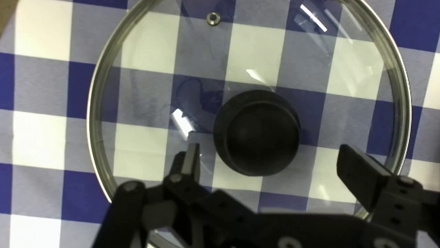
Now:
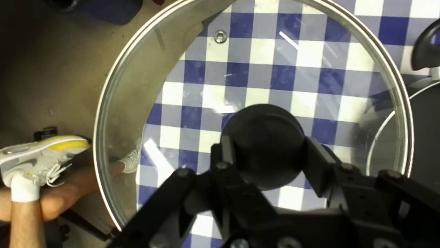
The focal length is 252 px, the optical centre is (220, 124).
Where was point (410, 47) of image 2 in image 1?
out of view
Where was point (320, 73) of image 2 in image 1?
[396, 1]
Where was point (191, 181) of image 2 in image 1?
on the gripper
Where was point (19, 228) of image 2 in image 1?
out of view
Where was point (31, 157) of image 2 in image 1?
out of view
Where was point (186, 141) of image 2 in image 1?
[79, 152]
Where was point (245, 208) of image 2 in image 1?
on the gripper
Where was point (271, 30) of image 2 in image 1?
out of view
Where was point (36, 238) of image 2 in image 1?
out of view
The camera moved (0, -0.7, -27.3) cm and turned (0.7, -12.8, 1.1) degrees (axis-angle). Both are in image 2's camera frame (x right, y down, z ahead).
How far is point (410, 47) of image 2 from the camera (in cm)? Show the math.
Same point in image 1: out of view, so can't triangulate
Depth: about 40.1 cm
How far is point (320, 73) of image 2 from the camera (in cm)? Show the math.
Same point in image 1: (396, 1)
Lens distortion: small
Without the rotation = (396, 1) rotated by (-0.7, 12.8, -1.1) degrees = (492, -26)
Shift in x = 492 - 320 = 172 px
Pixels from centre = 492 - 220 = 272 px
Depth = (focal length * move right - pixels from centre * move ahead) / shift = (252 * 0 - 272 * (-27.3)) / 172 = (0 - (-7425.6)) / 172 = 7425.6 / 172 = 43.2 cm
